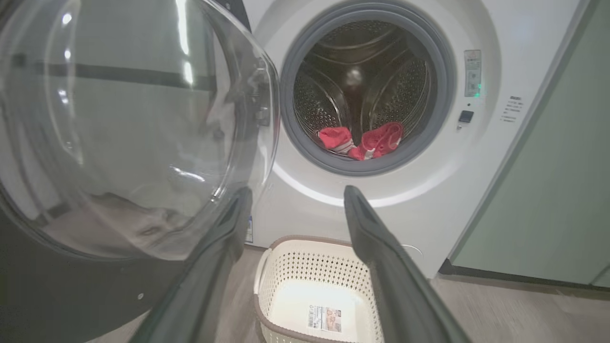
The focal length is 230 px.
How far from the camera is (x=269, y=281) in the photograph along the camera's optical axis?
57.5cm

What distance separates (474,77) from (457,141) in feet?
0.416

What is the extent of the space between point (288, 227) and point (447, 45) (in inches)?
21.78

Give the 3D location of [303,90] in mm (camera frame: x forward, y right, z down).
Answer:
(541, -5, -209)

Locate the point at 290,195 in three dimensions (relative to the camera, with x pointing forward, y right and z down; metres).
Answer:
(0.611, -0.038, 0.038)

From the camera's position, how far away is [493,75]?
16.36 inches

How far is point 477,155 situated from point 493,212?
182 mm

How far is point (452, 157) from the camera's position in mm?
510

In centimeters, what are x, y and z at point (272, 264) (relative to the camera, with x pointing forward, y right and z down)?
(58.7, -8.3, 21.0)

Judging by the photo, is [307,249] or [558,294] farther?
[558,294]

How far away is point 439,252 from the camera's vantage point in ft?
2.067

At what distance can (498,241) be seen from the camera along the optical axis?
60.0 centimetres

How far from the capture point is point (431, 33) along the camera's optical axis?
40.9 cm

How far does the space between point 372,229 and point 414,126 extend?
0.520 m

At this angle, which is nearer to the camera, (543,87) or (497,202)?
(543,87)

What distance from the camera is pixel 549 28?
0.359 meters

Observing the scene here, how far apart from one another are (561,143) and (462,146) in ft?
0.647

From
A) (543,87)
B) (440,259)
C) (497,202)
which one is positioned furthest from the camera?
(440,259)

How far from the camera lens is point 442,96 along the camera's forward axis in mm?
455

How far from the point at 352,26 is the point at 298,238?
0.490m

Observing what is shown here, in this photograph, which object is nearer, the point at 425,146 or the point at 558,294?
the point at 425,146

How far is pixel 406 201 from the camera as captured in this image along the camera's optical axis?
0.566 m

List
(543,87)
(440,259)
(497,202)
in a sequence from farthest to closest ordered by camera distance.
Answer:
(440,259) → (497,202) → (543,87)
